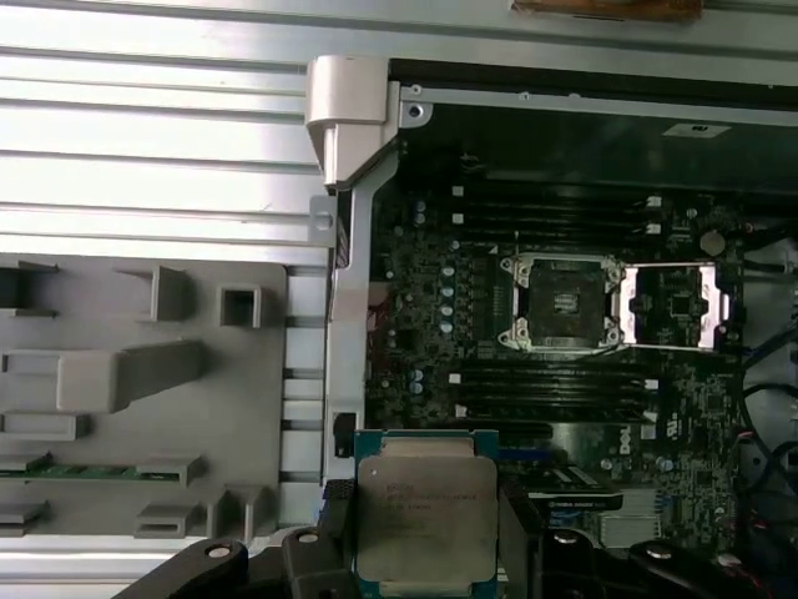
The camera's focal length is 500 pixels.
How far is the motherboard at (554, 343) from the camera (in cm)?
35.7
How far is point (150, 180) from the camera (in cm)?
38.1
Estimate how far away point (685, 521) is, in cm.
37.8
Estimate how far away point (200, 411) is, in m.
0.37
